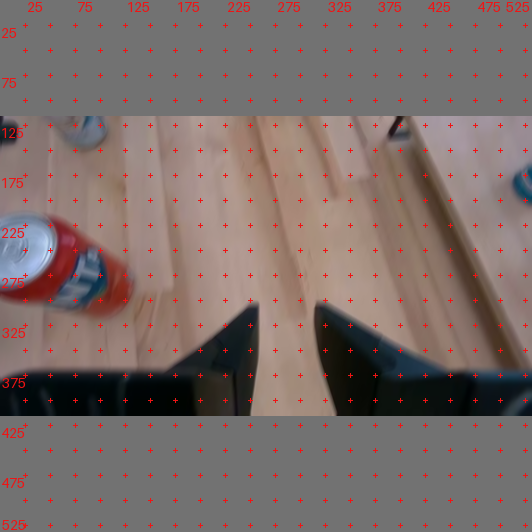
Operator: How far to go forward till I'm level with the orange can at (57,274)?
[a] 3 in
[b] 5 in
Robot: a
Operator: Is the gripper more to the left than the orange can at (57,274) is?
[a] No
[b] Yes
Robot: a
